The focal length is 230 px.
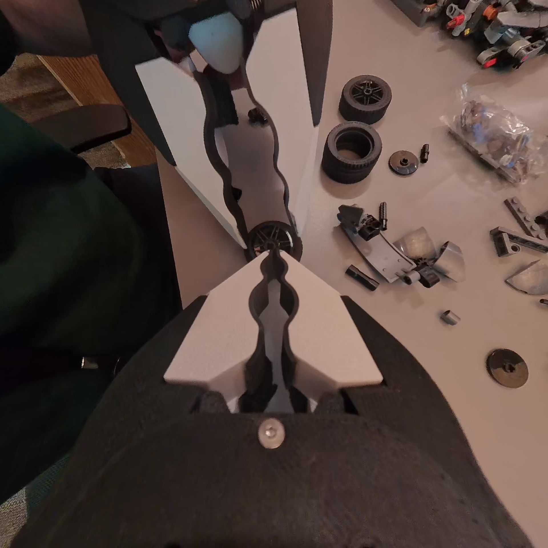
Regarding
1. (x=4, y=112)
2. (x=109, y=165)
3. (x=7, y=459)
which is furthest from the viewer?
(x=109, y=165)

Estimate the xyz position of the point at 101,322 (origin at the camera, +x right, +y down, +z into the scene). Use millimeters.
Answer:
(-154, 44, 206)

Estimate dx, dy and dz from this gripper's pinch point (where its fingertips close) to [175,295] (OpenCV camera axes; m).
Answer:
(-0.134, 0.044, 0.159)

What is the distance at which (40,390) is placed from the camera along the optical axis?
163 millimetres

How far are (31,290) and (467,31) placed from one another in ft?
1.438

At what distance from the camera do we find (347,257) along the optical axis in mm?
177

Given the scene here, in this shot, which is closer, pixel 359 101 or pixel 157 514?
pixel 157 514

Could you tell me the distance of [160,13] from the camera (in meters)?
0.087

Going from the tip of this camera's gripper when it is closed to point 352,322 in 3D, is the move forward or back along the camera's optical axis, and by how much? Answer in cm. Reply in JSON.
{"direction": "back", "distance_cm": 7.0}

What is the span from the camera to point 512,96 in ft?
0.694

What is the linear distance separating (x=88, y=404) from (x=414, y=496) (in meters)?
0.249

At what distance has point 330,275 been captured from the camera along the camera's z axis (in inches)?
6.86

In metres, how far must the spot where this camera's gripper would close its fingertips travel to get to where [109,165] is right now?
1.455

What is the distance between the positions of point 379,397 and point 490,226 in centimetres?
19.8

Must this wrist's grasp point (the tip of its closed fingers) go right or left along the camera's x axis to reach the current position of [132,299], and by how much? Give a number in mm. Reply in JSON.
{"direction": "left", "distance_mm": 148}

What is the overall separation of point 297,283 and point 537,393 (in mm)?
180

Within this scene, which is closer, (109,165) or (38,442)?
(38,442)

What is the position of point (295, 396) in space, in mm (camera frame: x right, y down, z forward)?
(14, 81, 153)

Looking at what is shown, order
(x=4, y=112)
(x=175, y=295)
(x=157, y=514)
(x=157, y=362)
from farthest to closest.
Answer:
(x=175, y=295) → (x=4, y=112) → (x=157, y=362) → (x=157, y=514)

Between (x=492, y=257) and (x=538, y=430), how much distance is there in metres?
0.114

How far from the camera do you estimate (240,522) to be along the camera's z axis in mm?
38

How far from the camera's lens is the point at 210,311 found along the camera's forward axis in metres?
0.086

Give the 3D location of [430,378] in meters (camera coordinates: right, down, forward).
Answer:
(0.044, 0.029, 0.065)

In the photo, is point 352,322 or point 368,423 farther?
point 352,322

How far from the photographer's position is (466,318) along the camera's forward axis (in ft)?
0.531

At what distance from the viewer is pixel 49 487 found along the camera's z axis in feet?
0.913

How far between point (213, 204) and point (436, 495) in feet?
0.453
